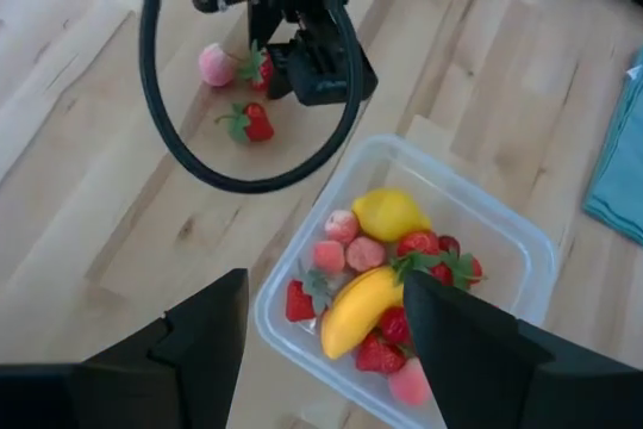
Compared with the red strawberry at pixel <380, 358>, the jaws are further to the left in the image.
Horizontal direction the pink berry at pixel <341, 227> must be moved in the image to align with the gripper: left.
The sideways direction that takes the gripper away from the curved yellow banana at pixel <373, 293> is left.
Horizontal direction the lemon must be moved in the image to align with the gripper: left.
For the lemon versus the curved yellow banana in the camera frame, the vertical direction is up.
